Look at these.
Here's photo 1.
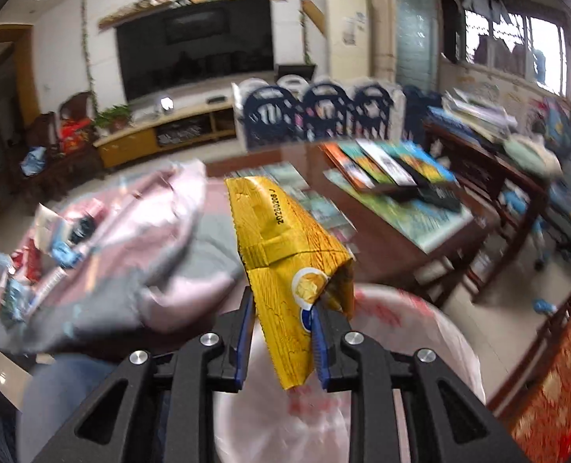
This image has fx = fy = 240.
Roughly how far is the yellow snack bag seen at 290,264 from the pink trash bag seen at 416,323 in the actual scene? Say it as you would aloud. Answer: nine inches
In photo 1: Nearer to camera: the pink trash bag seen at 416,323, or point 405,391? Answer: point 405,391
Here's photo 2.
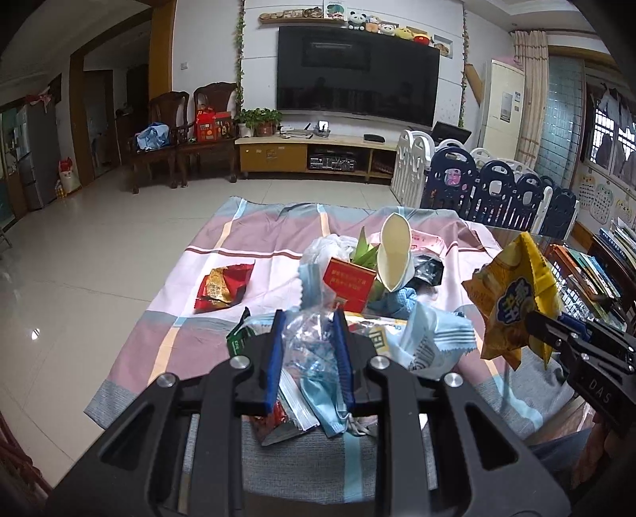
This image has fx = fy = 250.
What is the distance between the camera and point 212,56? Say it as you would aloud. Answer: seventy-two inches
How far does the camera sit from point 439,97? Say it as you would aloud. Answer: seventy-seven inches
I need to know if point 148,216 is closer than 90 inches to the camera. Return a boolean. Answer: true
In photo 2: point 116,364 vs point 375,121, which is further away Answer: point 375,121
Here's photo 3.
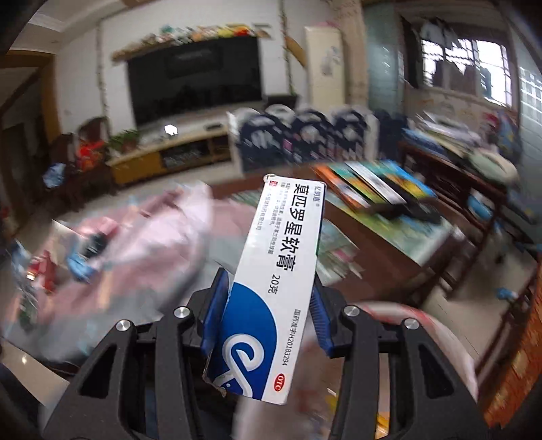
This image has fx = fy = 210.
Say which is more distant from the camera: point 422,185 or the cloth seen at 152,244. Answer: point 422,185
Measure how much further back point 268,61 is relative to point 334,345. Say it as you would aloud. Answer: eighty-one inches
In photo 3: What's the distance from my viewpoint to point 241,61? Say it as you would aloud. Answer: eighty inches
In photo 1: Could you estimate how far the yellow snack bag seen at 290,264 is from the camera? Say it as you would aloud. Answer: four inches
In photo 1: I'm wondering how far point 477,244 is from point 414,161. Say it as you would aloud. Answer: eleven inches
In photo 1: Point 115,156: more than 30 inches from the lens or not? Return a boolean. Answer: true
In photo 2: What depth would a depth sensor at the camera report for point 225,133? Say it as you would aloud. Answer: seventy-nine inches
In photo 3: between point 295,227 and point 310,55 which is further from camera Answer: point 310,55
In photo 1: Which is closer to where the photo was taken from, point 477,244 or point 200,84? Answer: point 477,244
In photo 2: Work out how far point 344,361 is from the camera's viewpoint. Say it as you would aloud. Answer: three inches
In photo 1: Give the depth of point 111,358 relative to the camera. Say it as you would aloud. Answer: nine inches
